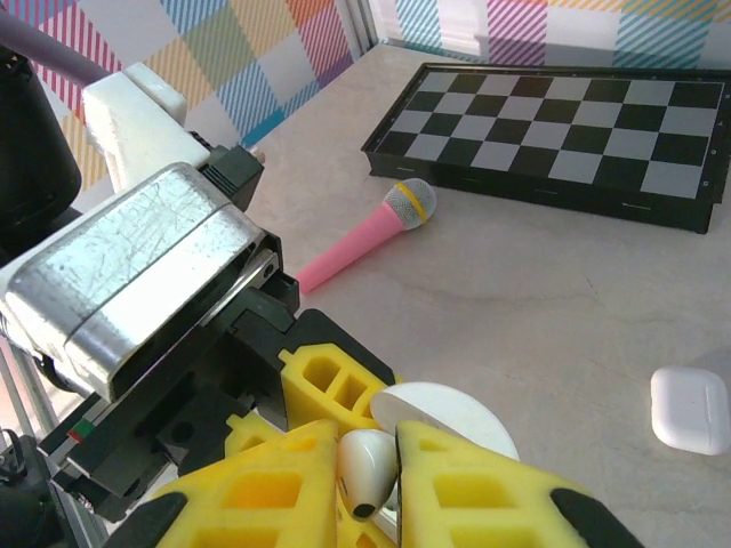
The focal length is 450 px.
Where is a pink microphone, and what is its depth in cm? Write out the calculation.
Pixel: (366, 240)
Opposite edges: (322, 283), (429, 186)
Apparent size = sqrt((429 - 322)**2 + (283 - 186)**2) = 144 px
Actual size ~ 15.4 cm
Depth = focal length * actual size / apparent size = 450 * 15.4 / 144 = 48.1 cm
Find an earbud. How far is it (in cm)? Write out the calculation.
Pixel: (366, 462)
Opposite edges: (367, 429), (367, 518)
Apparent size = 518 - 429 = 89 px
Actual size ~ 1.6 cm
Depth = focal length * actual size / apparent size = 450 * 1.6 / 89 = 8.1 cm
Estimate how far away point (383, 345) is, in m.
0.425
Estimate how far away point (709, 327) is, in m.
0.351
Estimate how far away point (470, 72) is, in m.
0.570
